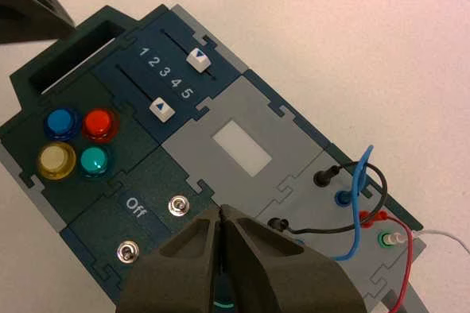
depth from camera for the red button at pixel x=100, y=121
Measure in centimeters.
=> 28.2 centimeters
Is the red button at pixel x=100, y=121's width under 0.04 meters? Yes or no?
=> Yes
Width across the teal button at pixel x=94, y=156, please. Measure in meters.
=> 0.022 meters
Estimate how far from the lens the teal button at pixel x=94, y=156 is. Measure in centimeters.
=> 27.4 centimeters
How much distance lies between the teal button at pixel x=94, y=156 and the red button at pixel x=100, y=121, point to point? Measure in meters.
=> 0.031 meters
